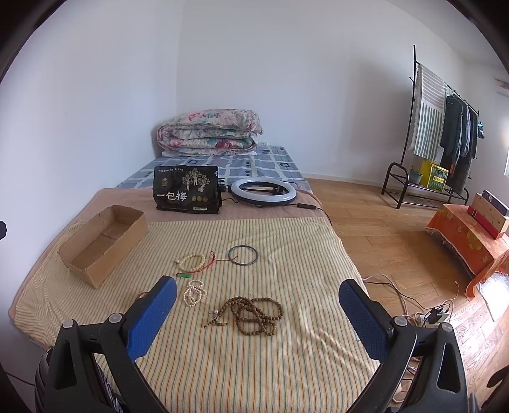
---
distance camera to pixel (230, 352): 26.4 cm
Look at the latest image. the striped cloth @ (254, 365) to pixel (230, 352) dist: 4.4 cm
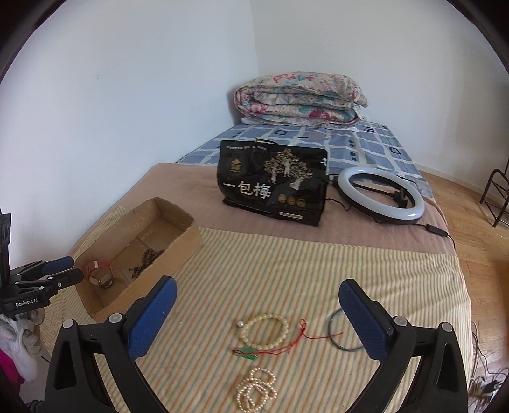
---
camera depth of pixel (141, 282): 25.3 cm
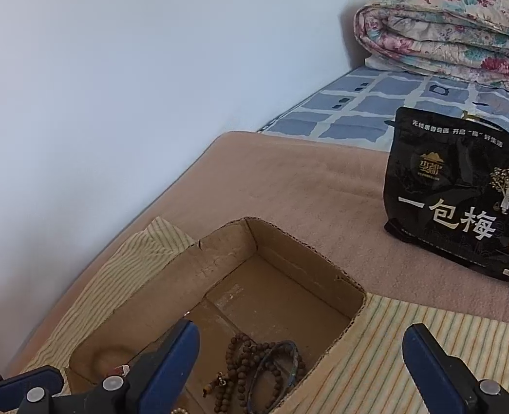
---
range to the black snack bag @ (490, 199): 22.6 cm
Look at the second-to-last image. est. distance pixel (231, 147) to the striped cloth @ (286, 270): 27.2 cm
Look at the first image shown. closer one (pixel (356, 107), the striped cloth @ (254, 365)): The striped cloth @ (254, 365)
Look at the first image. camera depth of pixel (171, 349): 25.3 cm
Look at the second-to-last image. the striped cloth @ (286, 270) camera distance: 30.7 cm
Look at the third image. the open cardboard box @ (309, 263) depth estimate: 26.8 cm
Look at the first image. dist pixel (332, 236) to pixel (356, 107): 168.7 cm
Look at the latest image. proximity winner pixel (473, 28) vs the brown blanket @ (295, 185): The brown blanket @ (295, 185)
